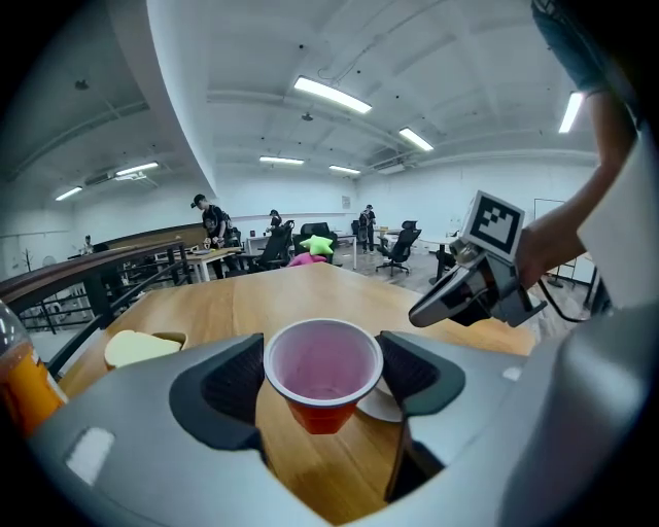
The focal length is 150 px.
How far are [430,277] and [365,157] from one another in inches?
189.49

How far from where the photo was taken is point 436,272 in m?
2.950

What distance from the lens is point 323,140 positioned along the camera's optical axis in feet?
12.376

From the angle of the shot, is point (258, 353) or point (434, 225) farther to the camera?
point (434, 225)

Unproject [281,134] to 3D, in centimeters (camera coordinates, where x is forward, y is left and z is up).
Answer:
(334.1, 115.9, 335.3)

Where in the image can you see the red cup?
[321, 363]

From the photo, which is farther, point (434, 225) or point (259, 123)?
point (434, 225)

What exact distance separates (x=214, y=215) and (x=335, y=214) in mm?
4980

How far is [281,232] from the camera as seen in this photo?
2083 mm

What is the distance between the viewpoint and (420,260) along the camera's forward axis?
3.952 meters

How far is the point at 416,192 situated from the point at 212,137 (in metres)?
6.142

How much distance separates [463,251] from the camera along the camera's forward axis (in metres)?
0.162

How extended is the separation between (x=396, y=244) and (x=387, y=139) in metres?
3.290

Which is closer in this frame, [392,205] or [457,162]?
[457,162]

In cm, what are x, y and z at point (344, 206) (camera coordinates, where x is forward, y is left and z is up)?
(657.6, -82.5, 241.1)

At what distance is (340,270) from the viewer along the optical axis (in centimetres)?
81.1

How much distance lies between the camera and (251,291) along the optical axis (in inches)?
22.18

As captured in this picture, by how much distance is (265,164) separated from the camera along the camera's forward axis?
451.6 centimetres
